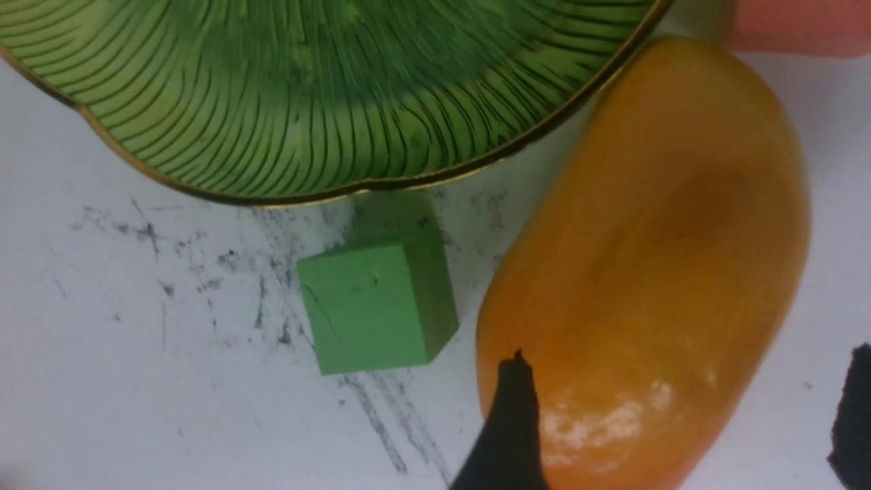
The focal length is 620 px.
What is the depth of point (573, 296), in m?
0.136
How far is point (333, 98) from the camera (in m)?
0.193
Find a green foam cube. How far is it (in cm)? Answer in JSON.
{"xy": [376, 286], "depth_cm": 17.2}
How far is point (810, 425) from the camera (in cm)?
17.8
